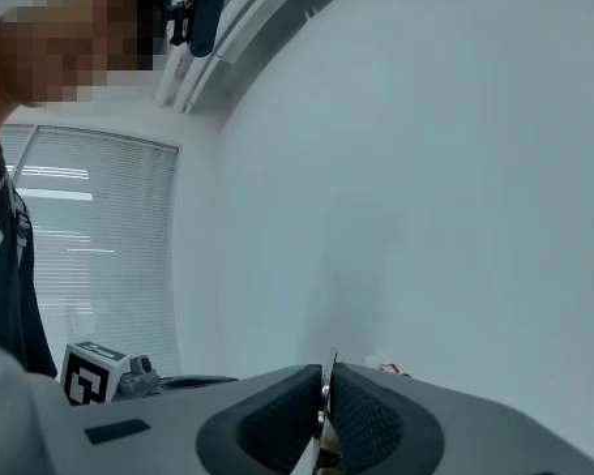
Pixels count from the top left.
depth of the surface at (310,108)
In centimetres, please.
67.4 centimetres
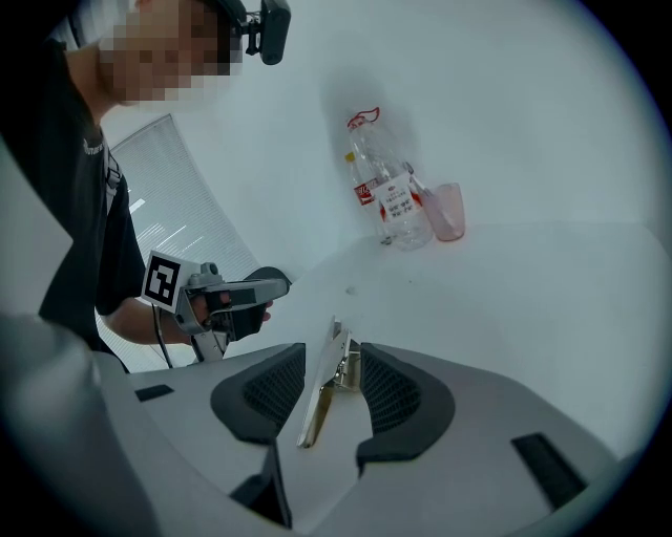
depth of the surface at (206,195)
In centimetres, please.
91.5 centimetres
